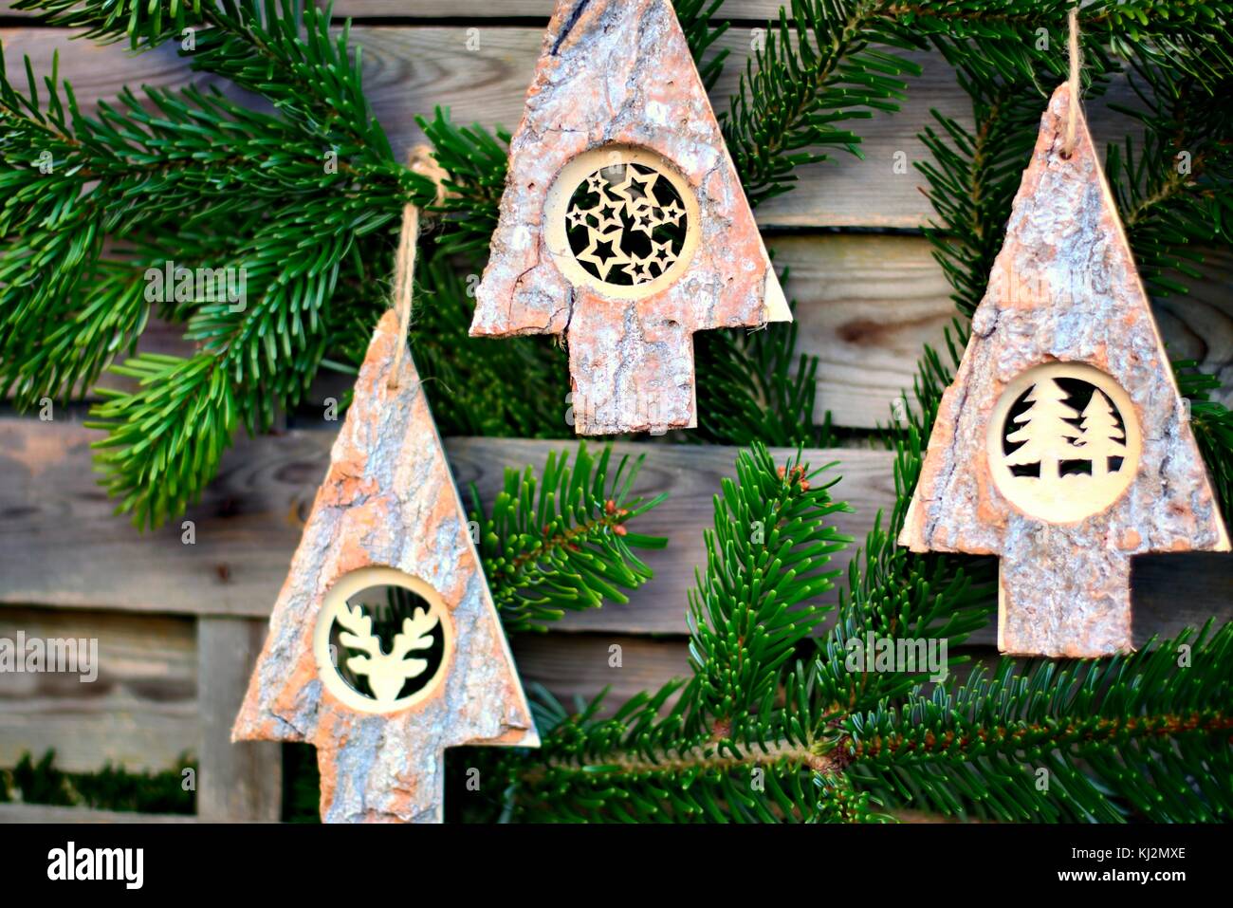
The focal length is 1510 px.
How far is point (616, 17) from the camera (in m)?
0.388
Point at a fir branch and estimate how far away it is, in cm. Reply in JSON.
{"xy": [759, 586], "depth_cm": 39.7}
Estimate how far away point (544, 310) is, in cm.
39.2
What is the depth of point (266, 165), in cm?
41.4
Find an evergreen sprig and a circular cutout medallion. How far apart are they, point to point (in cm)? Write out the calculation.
Evergreen sprig: at (562, 537), depth ≈ 41.2 cm
Circular cutout medallion: at (621, 221), depth ≈ 40.3 cm
Gap across the image ≈ 8.6 cm
Depth gap = 41.2 − 40.3 = 0.9 cm
Distance = √(gap across the image² + depth gap²) = √(8.6² + 0.9²) = 8.6 cm
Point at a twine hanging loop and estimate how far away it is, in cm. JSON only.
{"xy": [408, 251], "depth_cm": 41.3}
